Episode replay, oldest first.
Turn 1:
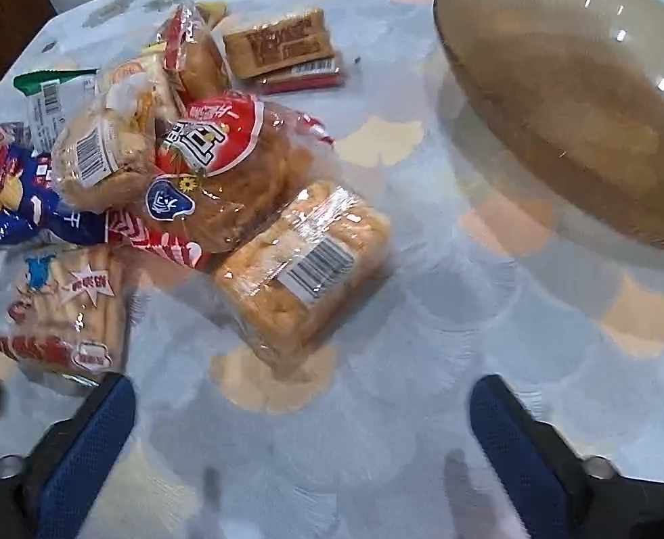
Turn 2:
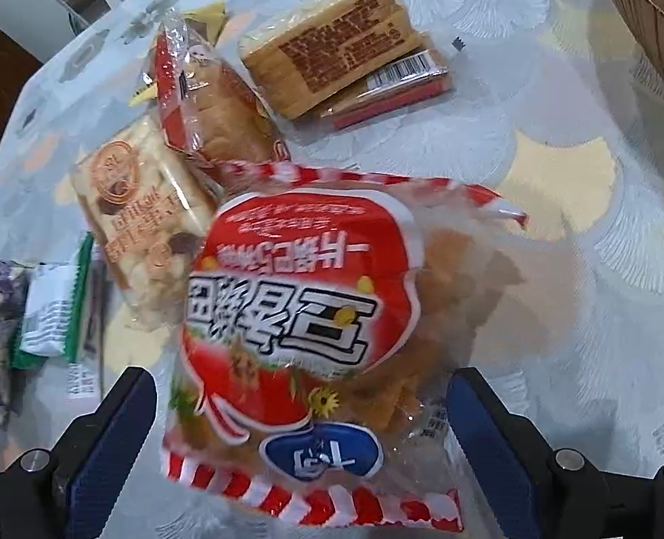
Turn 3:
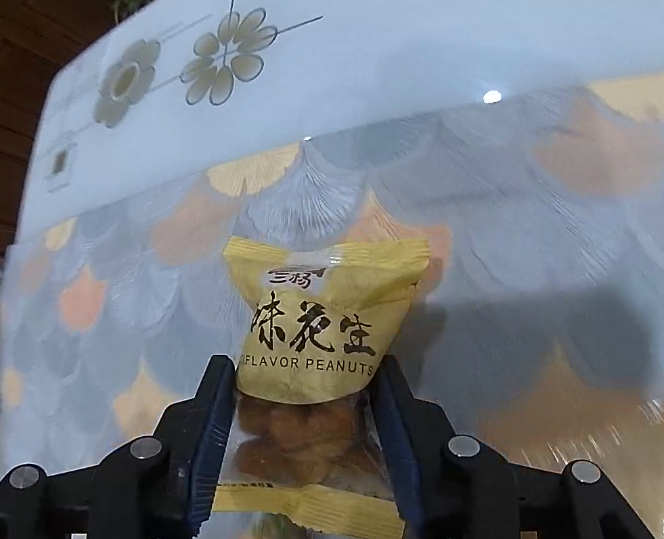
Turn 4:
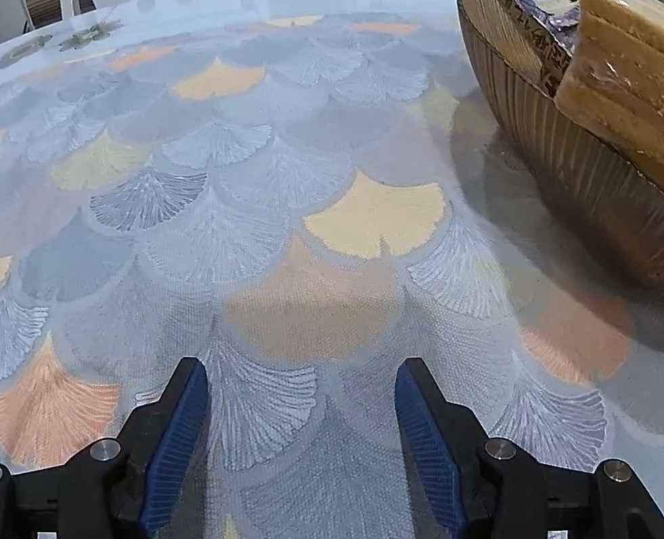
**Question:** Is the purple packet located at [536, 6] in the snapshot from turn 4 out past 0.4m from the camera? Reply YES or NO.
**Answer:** NO.

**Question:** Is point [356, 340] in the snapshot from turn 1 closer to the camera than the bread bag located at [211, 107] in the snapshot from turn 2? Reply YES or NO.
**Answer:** NO.

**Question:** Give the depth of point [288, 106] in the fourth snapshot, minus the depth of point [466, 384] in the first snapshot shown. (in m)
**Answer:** 0.041m.

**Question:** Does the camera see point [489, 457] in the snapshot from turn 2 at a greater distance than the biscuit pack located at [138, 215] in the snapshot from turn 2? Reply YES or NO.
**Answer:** NO.

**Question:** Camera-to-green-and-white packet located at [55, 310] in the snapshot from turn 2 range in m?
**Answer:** 0.177m.

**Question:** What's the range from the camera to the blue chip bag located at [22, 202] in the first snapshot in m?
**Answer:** 0.206m.

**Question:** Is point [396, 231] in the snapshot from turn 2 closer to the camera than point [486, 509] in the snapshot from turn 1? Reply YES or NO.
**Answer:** YES.

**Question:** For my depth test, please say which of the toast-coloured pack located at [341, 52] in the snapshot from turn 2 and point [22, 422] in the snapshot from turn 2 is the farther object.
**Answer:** Point [22, 422] in the snapshot from turn 2.

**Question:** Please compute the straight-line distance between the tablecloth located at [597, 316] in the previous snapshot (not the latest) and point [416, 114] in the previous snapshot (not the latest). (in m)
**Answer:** 0.109m.

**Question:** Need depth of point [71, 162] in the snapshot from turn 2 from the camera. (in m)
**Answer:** 0.267m.

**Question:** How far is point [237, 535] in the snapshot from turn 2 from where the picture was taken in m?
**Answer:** 0.133m.

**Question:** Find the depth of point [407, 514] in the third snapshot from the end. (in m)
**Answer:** 0.098m.

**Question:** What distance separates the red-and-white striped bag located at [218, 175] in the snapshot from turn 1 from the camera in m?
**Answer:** 0.186m.

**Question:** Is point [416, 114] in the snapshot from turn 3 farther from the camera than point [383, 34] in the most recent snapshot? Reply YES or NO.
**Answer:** NO.

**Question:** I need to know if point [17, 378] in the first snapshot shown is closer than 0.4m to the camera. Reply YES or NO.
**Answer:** YES.

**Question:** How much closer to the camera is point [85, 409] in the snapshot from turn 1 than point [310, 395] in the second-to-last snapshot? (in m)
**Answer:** 0.021m.

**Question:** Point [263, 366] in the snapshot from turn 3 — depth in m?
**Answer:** 0.109m.

